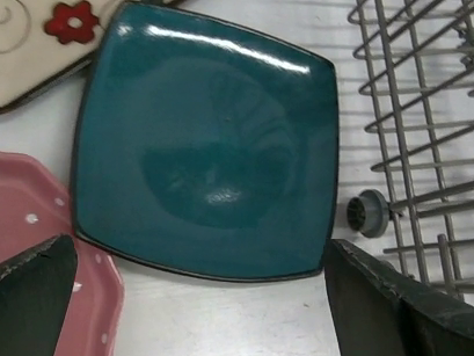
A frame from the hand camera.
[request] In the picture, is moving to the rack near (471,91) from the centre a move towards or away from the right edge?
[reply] towards
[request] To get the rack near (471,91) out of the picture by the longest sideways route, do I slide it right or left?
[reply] left
